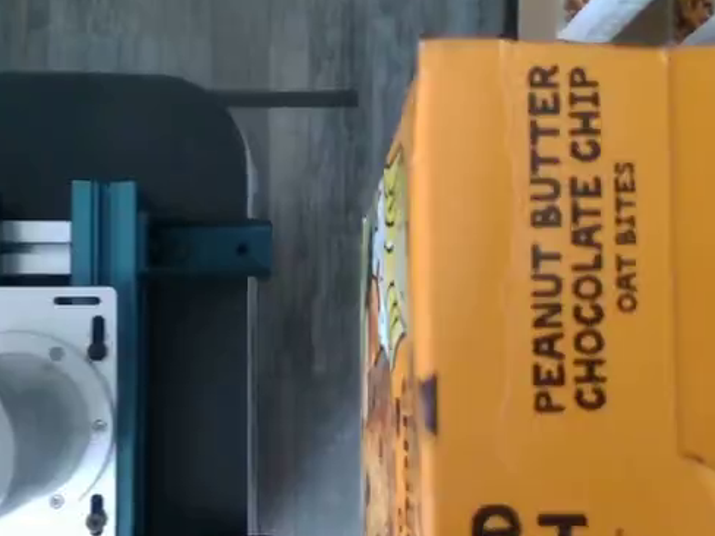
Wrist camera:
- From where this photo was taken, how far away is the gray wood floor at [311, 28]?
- 41.6 inches
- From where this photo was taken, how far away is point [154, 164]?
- 27.2 inches
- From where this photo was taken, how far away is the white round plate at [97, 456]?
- 23.5 inches
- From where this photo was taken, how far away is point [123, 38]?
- 41.2 inches
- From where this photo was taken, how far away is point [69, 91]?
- 27.4 inches
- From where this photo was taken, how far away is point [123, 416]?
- 24.1 inches
